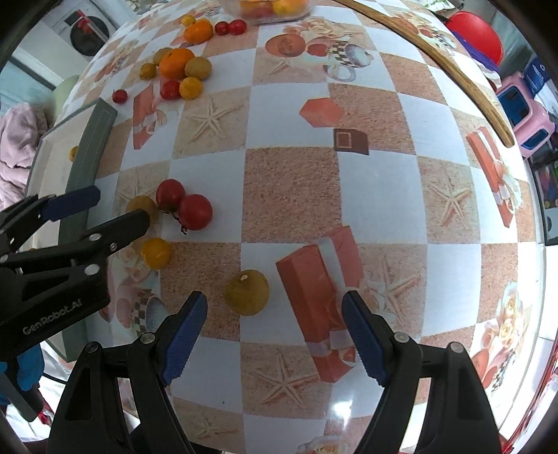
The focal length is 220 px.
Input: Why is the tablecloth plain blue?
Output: It isn't plain blue; it has a brown and white checked pattern with starfish and other printed designs.
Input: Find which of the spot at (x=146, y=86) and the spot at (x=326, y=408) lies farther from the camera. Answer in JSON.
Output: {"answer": "spot at (x=146, y=86)"}
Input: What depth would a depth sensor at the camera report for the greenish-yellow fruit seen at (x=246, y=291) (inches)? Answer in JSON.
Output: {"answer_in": 4}
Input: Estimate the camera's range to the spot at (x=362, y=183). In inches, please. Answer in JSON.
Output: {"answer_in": 5}
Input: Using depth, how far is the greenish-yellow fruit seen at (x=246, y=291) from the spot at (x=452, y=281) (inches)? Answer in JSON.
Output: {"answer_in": 6}
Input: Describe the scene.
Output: A table with a checked, patterned covering holds scattered small round fruits or vegetables in red, orange and yellowish green. A pale tray with a grey rim sits on the left, and a wooden stick lies along the upper right. Black gripper parts reach in from the left and bottom edges.
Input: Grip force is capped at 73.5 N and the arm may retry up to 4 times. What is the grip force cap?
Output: The grip force cap is 73.5 N.
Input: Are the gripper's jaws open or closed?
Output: The jaws at the bottom of the photo are open.
